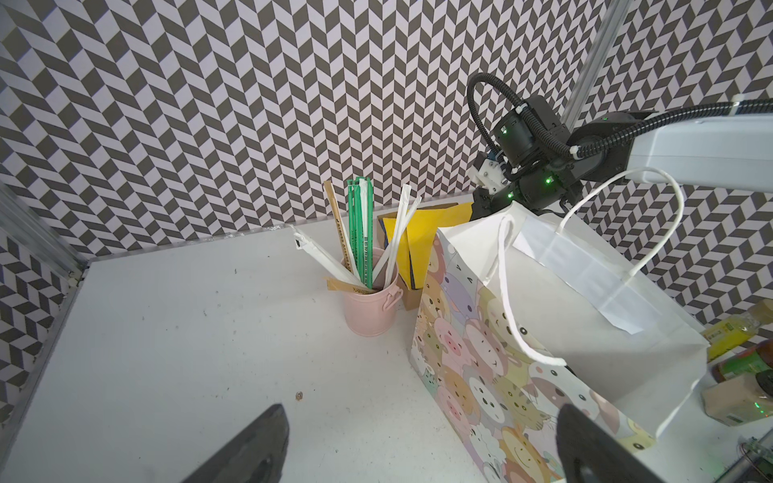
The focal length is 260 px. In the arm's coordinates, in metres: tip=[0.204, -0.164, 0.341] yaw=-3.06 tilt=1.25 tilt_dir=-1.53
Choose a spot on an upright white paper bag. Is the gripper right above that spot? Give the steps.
Upright white paper bag: at (482, 377)
Going straight down, the gripper lands: below the picture
Offset right in the picture ≈ 0.089 m
Offset up in the picture ≈ 0.088 m
Picture right, in the arm's axes = (cos(yaw), sin(yaw)) = (cos(-3.06), sin(-3.06)) = (-0.997, -0.082)
Picture up, in the arm's axes = (-sin(yaw), cos(yaw)) = (0.082, -0.997)
Move = offset right · picture right + offset up · picture up = 0.089 · (-0.997, -0.082) + 0.088 · (0.082, -0.997) = (-0.082, -0.095) m
Target = tip + move = (0.204, -0.164) + (-0.082, -0.095) = (0.122, -0.259) m
Distance to move = √((-0.082)² + (-0.095)²) = 0.125 m
Lined up (within 0.02 m)? 0.125 ≥ 0.02, so no
